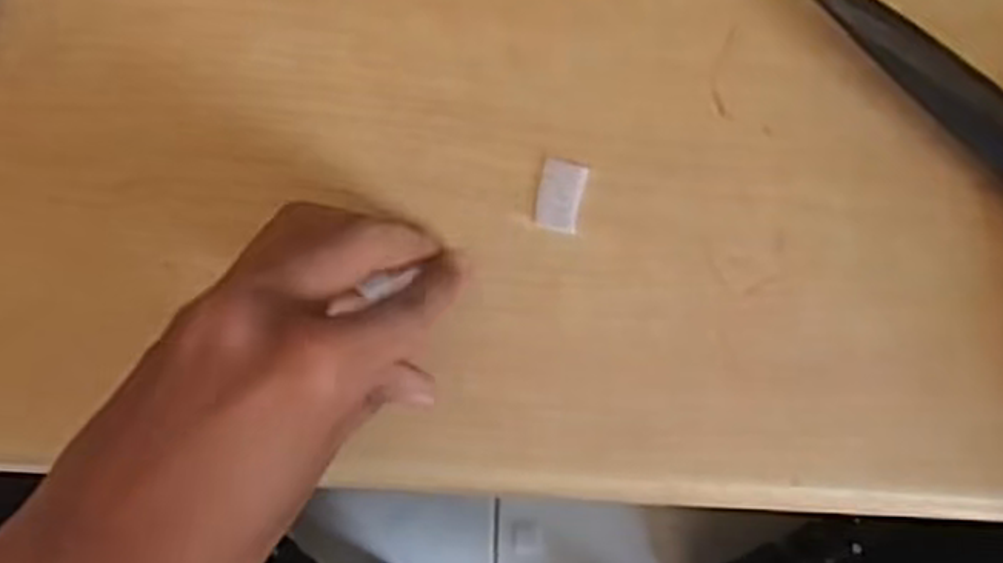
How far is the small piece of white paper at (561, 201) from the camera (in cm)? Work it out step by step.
Edges: (569, 160), (552, 232)
Real size ≈ 2.4 cm
Size in the image = √((569 − 552)² + (232 − 160)²) = 74 px
Focal length ≈ 1100 px
Distance = focal length × real size ÷ size in the image = 1100 × 2.4 ÷ 74 = 35.7 cm
